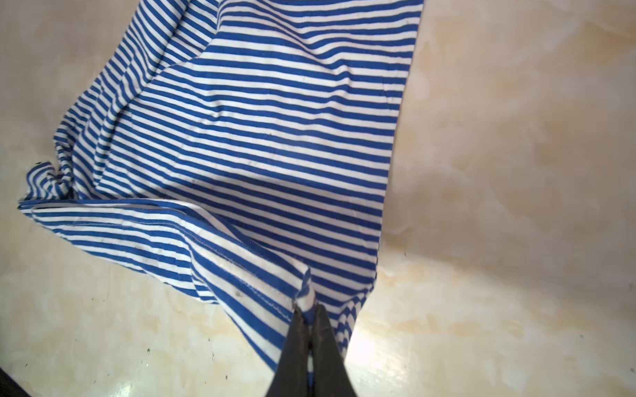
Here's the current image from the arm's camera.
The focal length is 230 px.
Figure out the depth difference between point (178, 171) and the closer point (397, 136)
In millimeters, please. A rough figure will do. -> about 47 mm
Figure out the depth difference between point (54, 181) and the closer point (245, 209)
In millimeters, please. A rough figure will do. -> about 51 mm
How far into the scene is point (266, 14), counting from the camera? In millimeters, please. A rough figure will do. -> about 192 mm
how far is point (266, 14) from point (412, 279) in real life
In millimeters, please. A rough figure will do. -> about 231 mm
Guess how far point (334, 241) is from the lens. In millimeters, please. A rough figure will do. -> about 178 mm
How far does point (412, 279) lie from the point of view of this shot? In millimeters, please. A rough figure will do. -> about 167 mm
